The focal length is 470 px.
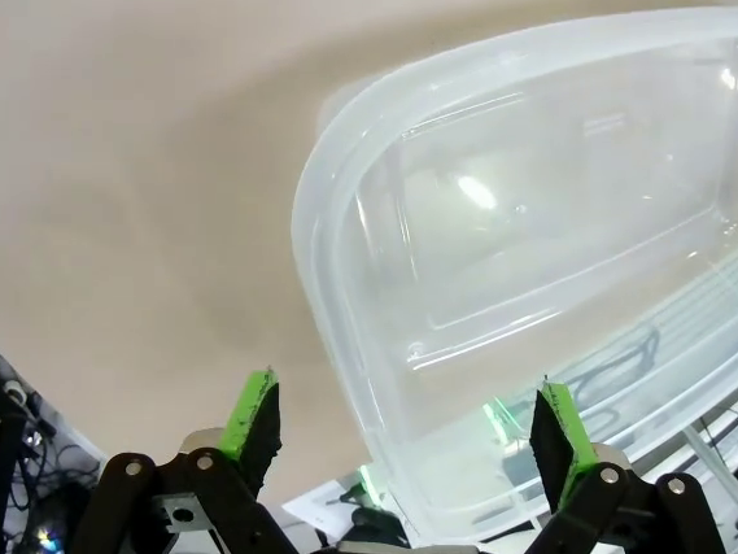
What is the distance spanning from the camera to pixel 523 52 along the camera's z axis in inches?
7.31

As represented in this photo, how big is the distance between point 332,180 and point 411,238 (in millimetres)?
51

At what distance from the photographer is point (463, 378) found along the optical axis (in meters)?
0.29

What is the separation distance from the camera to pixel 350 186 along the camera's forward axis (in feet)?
0.65

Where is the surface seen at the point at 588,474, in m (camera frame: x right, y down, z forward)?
(0.050, 0.045, 0.093)

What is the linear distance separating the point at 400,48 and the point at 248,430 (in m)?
0.15

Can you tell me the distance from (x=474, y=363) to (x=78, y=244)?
0.23m

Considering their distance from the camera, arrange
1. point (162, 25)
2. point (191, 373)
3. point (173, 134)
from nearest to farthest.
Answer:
point (162, 25)
point (173, 134)
point (191, 373)

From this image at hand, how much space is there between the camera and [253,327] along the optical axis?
22.6 cm

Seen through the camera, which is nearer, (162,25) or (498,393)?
(162,25)

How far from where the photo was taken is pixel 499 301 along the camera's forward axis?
0.26 meters

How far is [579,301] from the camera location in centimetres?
28.2

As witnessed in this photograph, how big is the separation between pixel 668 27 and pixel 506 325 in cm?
20.0

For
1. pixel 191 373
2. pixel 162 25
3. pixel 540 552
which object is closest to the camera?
pixel 540 552

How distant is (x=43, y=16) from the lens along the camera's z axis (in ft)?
0.41

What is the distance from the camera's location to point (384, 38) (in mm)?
170

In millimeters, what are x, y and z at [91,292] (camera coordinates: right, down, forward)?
(-128, 7, 191)

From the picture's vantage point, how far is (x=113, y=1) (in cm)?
13.3

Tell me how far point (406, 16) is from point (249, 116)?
74mm

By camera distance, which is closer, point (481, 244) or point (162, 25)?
point (162, 25)

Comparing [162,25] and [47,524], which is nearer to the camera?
[162,25]

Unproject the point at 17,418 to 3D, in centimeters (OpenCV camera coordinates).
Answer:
(-99.5, 39.9, 102.2)

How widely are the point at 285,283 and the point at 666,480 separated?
17.5cm
